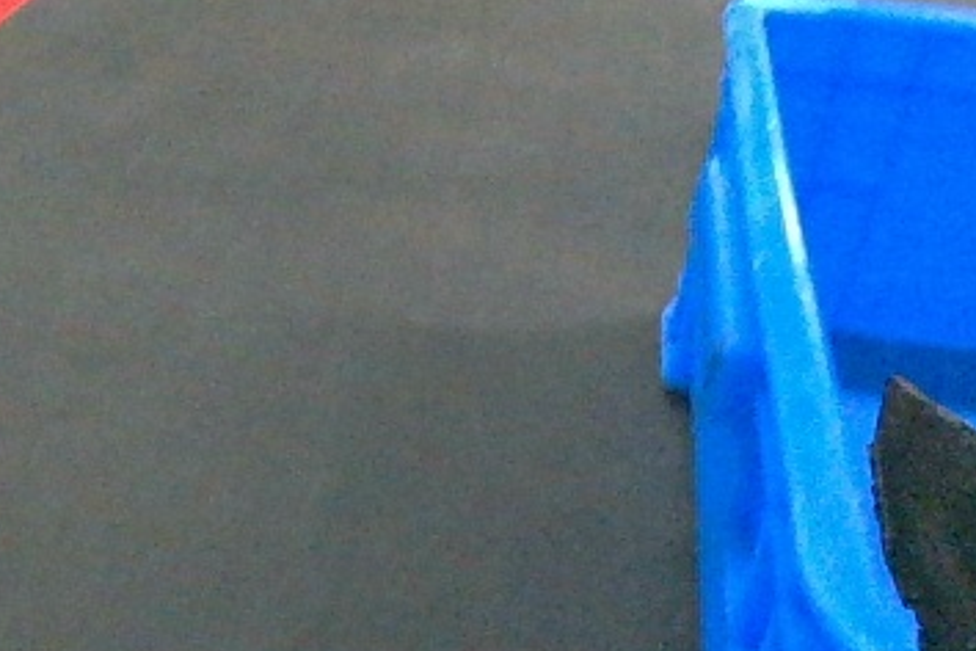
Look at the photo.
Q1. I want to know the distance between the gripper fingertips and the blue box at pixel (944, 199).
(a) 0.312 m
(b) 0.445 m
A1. b

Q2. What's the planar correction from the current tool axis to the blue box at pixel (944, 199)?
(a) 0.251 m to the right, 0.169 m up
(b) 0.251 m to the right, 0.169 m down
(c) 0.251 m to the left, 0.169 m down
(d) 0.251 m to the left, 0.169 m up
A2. b

